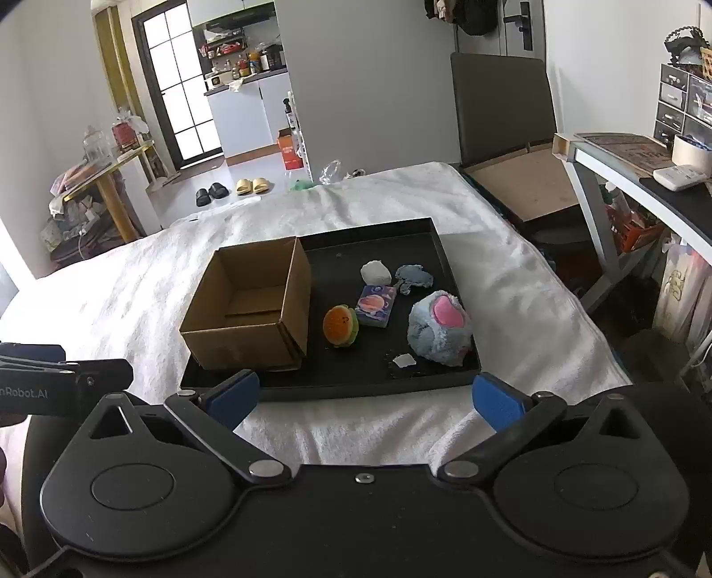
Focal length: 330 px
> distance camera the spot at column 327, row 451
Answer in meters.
0.35 m, roughly.
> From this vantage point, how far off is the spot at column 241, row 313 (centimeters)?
The spot at column 241, row 313 sits about 51 cm away.
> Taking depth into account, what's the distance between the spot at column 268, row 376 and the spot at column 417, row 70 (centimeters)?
Estimated: 167 cm.
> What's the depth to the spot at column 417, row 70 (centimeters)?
143 cm.
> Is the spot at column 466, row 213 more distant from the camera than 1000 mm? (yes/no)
no
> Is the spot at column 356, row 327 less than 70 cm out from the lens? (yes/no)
yes
